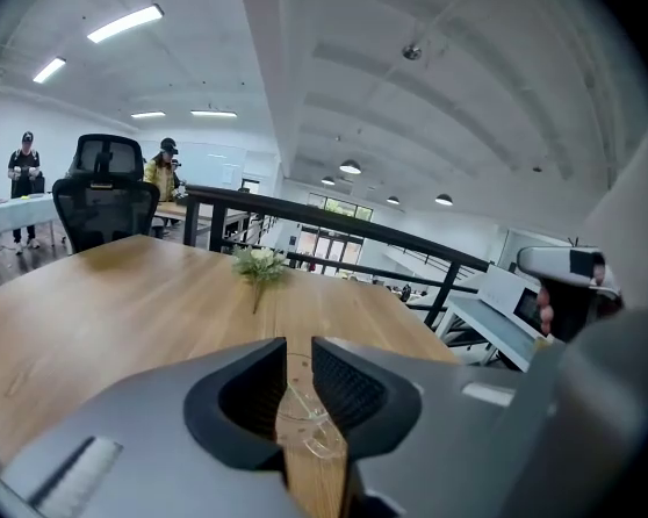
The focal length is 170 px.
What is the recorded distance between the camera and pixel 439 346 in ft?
1.432

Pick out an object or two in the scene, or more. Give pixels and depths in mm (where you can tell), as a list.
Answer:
- small flower sprig [260, 266]: 540 mm
- clear cup [308, 408]

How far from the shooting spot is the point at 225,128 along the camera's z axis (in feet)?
12.330

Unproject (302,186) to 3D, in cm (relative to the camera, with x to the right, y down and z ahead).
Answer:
(-82.6, -292.8, 668.5)

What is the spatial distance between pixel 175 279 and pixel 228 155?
17.418 ft

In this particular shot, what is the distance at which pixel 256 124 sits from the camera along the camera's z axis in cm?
385.4

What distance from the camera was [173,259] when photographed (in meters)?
0.480

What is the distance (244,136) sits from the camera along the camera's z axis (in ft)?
13.287

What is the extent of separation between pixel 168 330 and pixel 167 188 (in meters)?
2.334

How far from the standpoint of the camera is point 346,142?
5034mm

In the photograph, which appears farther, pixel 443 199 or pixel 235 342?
pixel 443 199

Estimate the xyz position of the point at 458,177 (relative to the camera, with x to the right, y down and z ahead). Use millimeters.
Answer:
(4836, -2843, 5200)

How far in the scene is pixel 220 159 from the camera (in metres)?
4.053

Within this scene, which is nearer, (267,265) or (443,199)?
(267,265)

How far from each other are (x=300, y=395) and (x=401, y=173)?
7.398m

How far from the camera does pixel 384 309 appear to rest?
1.931ft

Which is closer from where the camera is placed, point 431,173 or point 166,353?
point 166,353

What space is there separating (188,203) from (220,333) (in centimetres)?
67.5
